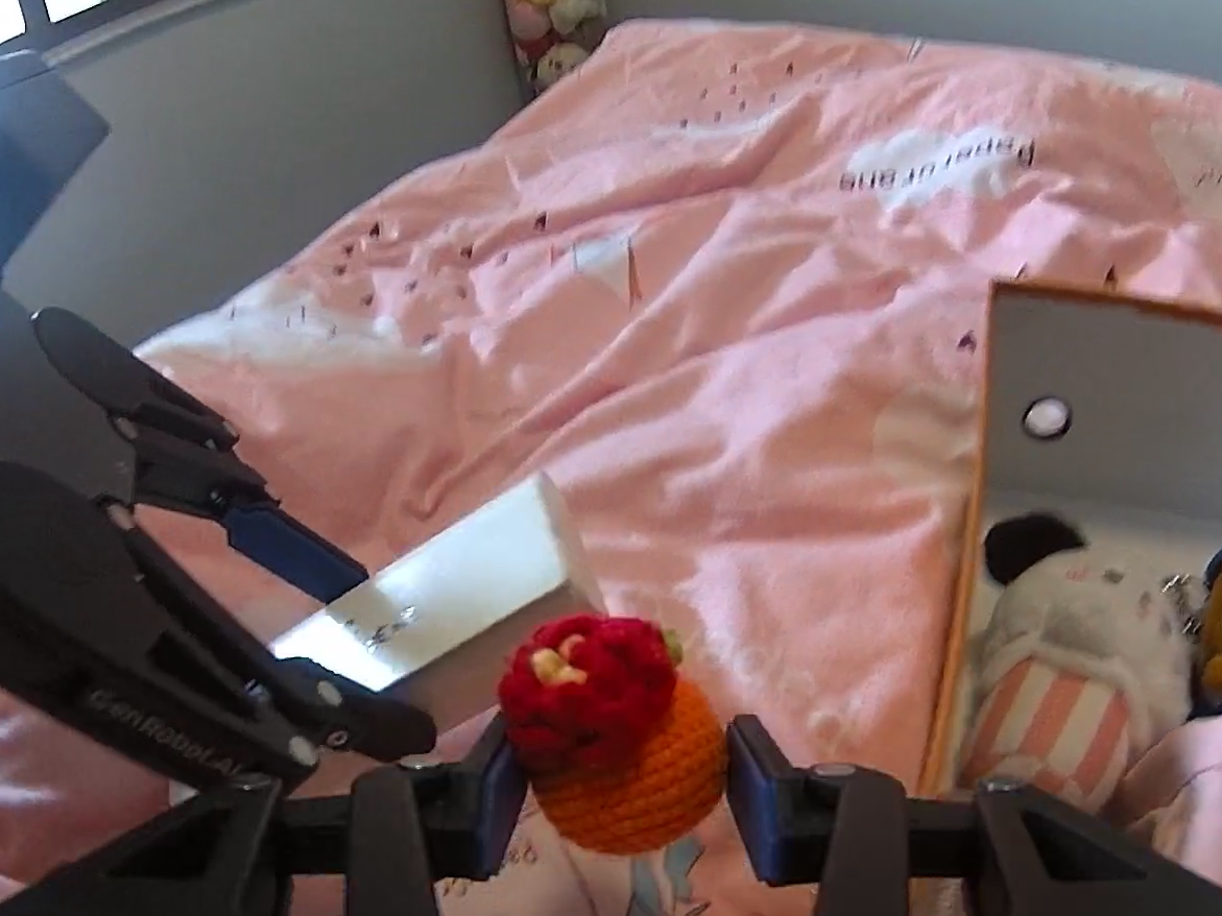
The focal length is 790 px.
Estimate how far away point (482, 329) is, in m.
0.492
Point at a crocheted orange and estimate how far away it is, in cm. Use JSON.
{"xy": [617, 740], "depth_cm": 12.6}
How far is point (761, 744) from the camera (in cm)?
12.5
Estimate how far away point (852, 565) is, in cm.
32.4
